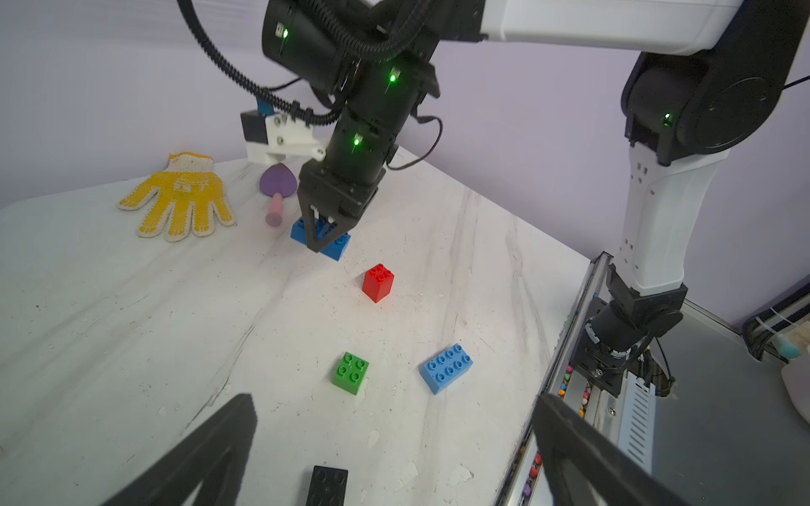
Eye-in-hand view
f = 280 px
The distance from the camera to the green brick is 13.0 inches.
The green brick is positioned to the gripper's left.
